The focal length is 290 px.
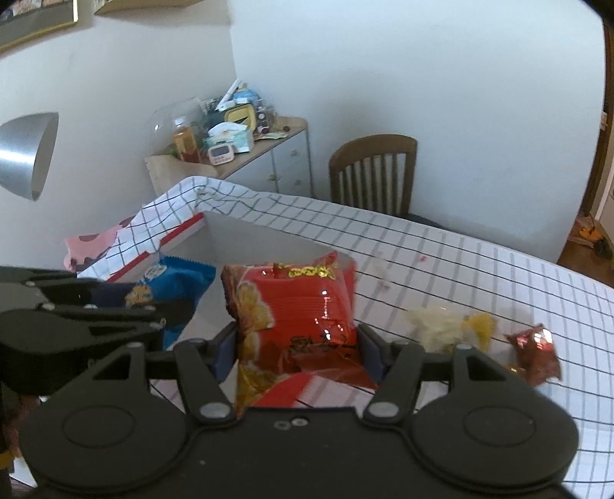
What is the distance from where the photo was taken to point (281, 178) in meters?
1.09

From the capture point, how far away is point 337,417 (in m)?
0.06

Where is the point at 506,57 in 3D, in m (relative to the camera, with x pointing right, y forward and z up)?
(0.727, 0.612, 0.726)

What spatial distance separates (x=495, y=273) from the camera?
42.7 centimetres

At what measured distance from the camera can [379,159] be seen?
1.04 m

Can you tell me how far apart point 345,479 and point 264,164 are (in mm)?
1011

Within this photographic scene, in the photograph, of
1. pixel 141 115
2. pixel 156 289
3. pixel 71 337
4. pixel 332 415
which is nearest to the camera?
pixel 332 415

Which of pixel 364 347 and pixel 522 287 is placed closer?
pixel 364 347

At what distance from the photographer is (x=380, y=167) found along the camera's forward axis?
1.06 m

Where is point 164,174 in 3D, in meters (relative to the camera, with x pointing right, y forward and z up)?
(-0.460, 0.845, 0.291)

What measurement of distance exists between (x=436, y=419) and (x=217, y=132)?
1025 millimetres

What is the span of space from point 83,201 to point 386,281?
0.90 metres

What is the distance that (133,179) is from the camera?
2.797ft

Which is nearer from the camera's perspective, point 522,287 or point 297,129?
point 522,287

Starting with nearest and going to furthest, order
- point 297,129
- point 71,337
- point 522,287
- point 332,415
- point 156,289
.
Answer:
point 332,415 < point 71,337 < point 156,289 < point 522,287 < point 297,129

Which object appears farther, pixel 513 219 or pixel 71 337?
pixel 513 219

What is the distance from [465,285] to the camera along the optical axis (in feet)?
1.37

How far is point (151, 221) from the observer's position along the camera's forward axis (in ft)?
2.04

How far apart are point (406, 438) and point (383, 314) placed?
0.36m

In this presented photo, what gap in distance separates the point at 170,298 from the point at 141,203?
90.6 cm

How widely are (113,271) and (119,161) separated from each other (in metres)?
0.51

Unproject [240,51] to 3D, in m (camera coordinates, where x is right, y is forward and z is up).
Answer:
(-0.285, 1.038, 0.977)

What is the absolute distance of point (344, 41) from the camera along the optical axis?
33.94 inches
